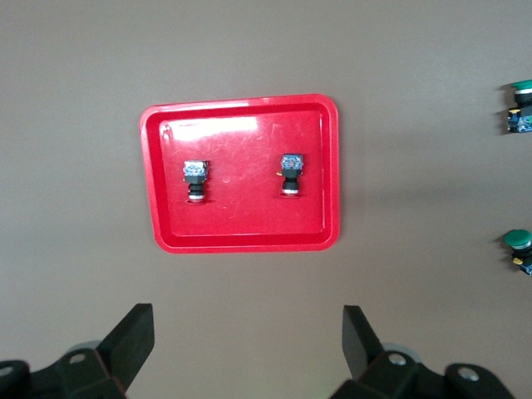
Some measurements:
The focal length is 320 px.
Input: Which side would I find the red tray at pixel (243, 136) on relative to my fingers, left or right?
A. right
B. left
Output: B.
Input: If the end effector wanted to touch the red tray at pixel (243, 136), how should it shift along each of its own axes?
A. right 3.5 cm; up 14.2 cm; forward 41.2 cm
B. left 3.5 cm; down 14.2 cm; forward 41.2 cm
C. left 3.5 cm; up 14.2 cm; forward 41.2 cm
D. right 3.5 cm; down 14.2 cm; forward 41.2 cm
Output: C.
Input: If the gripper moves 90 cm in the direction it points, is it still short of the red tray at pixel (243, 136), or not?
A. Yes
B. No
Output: B.
